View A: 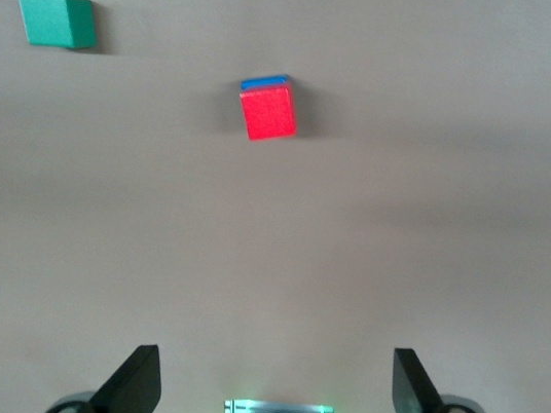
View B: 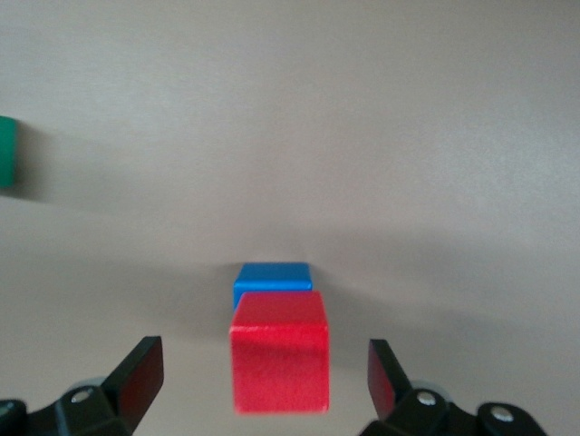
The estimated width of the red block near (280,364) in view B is 1.9 inches.
